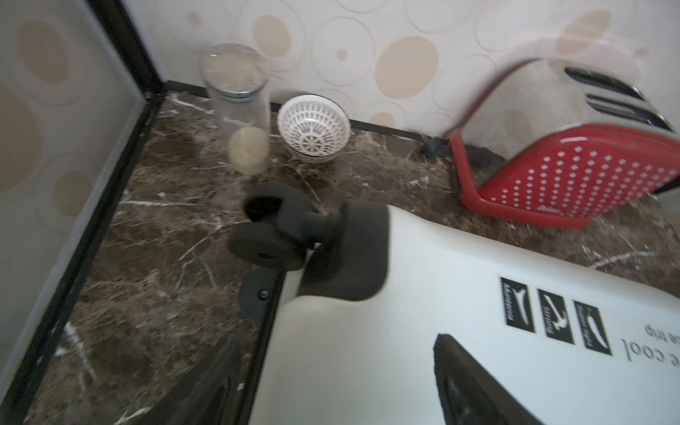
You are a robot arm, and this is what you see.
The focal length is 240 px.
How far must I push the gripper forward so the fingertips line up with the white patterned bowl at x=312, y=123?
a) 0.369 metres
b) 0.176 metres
a) 0.369 metres
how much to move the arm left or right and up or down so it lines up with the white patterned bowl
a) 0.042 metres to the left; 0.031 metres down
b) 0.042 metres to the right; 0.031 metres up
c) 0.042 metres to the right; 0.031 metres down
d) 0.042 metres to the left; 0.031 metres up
d) 0.042 metres to the left; 0.031 metres up
